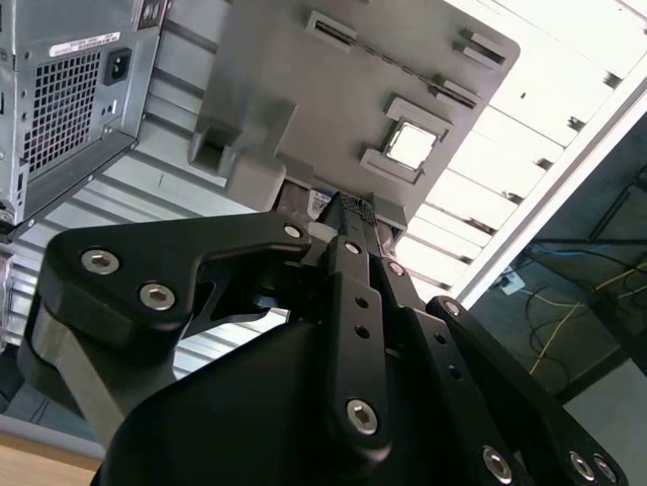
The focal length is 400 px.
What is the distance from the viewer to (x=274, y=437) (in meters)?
0.064

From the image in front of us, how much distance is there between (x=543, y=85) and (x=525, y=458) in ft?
1.077

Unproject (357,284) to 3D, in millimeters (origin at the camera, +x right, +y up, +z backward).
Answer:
(9, -11, -104)

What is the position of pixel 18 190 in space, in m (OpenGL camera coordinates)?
(-0.163, 0.026, -0.213)

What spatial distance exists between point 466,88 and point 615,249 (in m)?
1.312

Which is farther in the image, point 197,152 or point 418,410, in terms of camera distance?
point 197,152

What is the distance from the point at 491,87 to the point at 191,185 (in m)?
0.282

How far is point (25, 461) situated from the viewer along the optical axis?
2.612 feet

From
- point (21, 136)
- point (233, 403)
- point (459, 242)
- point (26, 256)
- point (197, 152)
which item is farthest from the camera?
point (26, 256)

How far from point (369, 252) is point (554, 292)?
1546 mm

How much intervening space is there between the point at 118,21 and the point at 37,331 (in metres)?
0.232

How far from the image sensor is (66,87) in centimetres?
24.2

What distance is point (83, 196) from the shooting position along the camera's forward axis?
1.317ft

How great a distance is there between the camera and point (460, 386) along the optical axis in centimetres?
8.4

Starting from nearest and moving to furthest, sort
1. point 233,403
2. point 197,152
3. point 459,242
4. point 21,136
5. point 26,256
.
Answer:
point 233,403, point 21,136, point 197,152, point 459,242, point 26,256

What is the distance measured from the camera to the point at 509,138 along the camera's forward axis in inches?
13.90

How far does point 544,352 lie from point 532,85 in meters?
1.568

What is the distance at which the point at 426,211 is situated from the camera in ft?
1.292

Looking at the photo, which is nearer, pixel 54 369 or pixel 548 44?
pixel 54 369

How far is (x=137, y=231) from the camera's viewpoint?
0.285 ft

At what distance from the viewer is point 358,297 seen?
9.9cm

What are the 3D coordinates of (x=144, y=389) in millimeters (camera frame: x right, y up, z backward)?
(-31, -26, -69)

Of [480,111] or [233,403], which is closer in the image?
[233,403]
